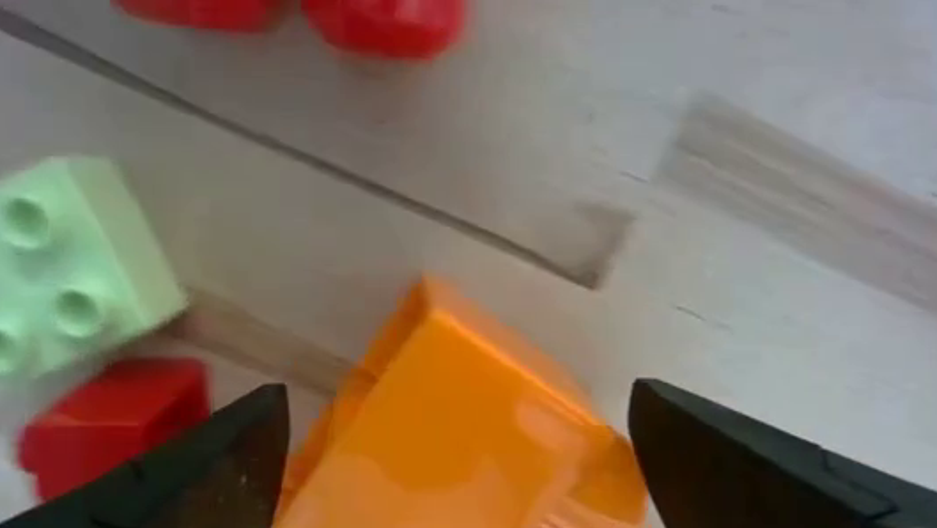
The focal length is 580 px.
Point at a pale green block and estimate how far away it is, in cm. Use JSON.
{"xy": [38, 259], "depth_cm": 9.5}
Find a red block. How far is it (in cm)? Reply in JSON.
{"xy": [144, 401], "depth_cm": 10.0}
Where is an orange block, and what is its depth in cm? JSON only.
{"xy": [463, 459], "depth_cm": 9.2}
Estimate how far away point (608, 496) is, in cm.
10.2
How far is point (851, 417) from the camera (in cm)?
12.7
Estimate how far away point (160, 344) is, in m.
0.120
